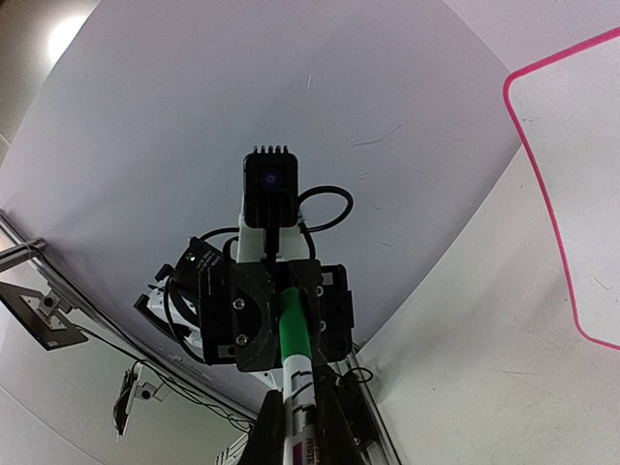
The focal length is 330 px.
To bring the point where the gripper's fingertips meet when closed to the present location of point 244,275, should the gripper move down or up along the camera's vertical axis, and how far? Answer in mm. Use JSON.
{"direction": "up", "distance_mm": 29}

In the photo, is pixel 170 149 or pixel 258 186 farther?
pixel 170 149

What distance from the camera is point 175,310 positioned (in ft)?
1.408

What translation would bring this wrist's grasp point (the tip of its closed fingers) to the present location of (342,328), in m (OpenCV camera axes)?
(0.025, 0.014, 0.127)

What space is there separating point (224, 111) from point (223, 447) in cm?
91.4

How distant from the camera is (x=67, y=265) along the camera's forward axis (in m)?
0.656

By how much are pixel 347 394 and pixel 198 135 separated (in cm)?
58.3

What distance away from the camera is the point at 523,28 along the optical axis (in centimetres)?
49.7

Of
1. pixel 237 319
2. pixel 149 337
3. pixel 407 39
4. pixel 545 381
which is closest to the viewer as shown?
pixel 237 319

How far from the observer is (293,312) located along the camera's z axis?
0.468ft

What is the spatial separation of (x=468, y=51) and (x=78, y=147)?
918 millimetres

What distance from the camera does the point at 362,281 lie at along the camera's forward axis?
0.717 meters

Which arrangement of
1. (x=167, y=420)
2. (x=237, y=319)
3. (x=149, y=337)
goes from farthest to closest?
(x=167, y=420) → (x=149, y=337) → (x=237, y=319)

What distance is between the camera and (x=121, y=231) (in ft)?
2.149

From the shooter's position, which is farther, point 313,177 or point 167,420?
point 167,420

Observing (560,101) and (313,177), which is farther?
(313,177)

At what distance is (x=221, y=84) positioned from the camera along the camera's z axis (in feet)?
2.013

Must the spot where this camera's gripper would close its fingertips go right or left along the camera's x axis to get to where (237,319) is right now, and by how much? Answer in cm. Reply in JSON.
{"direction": "left", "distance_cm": 3.9}

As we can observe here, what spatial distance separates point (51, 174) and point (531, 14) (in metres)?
1.078

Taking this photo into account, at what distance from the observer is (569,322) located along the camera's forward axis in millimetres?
325

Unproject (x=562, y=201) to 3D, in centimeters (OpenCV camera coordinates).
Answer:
(23.3, -2.9, 23.6)

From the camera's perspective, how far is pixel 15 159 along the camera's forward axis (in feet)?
1.925

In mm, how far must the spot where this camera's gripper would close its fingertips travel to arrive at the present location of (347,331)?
131

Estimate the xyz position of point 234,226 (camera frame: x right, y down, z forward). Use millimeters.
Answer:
(-139, -15, 678)

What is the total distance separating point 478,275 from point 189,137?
2.028ft

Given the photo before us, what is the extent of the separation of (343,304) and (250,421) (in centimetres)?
68.9

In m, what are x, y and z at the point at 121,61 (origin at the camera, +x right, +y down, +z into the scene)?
(-0.385, -0.366, 0.575)
